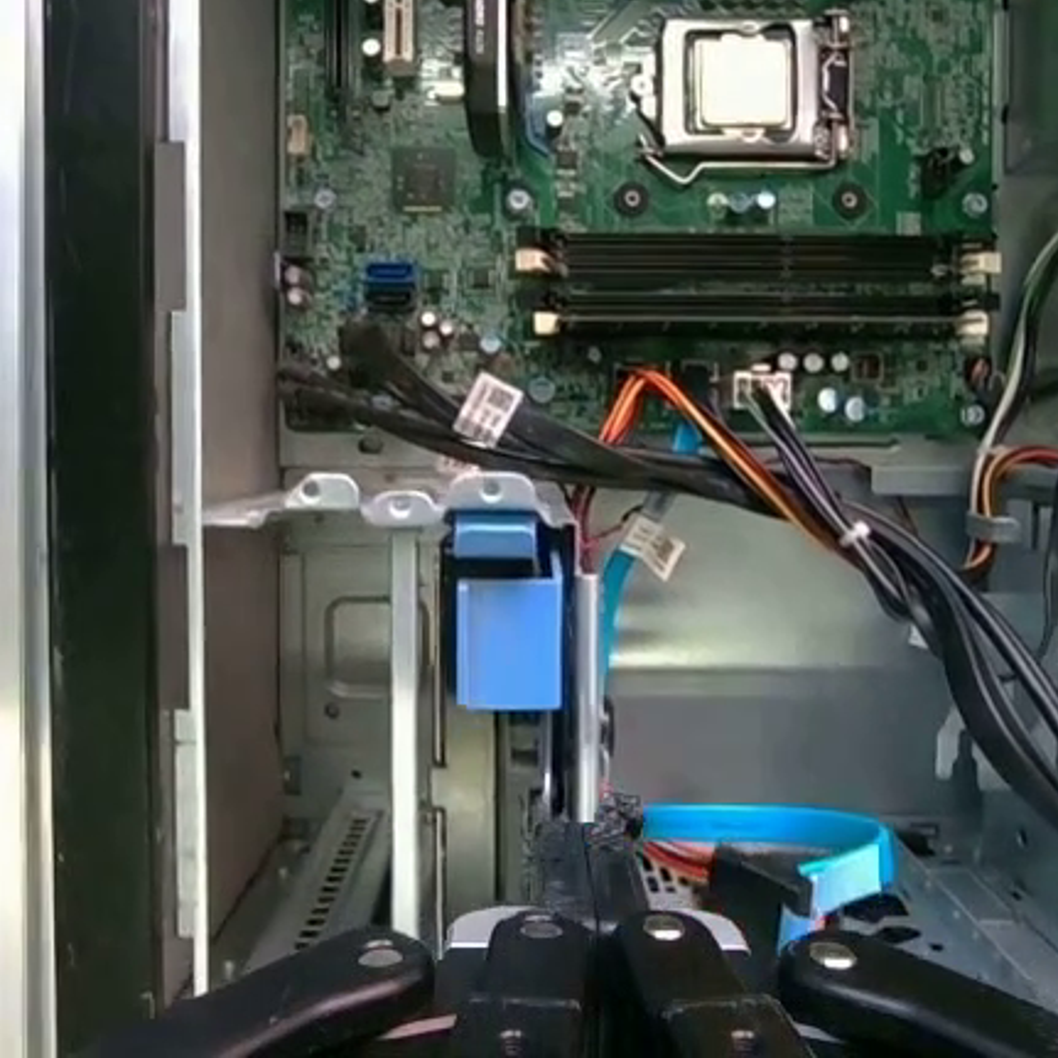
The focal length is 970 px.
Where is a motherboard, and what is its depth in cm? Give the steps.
Location: (614, 126)
Opposite edges: (283, 159), (992, 159)
Span in the image = 992 - 283 = 709 px
Real span ≈ 24.3 cm
Depth = focal length * real span / span in the image = 970 * 24.3 / 709 = 33.2 cm
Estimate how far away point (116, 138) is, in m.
0.176
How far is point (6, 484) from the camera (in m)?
0.355
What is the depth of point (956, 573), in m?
0.273
